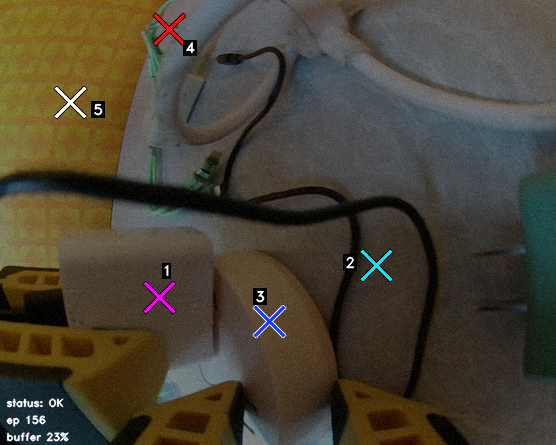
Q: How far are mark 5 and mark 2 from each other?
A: 20.6 in
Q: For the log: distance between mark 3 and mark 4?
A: 14.8 in
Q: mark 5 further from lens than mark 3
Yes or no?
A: Yes
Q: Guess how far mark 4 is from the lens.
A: 10.9 in
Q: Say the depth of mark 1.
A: 3.2 in
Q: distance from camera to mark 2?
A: 3.5 in
